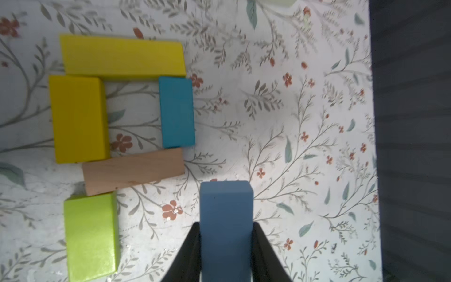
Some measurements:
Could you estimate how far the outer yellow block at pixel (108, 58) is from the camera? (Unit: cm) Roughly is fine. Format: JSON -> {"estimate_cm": 13}
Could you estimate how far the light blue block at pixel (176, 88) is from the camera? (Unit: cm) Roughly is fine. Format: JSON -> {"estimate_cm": 15}
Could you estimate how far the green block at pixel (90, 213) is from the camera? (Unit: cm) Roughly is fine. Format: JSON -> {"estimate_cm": 12}
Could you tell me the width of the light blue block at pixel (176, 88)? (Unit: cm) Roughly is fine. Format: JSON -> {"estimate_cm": 3}
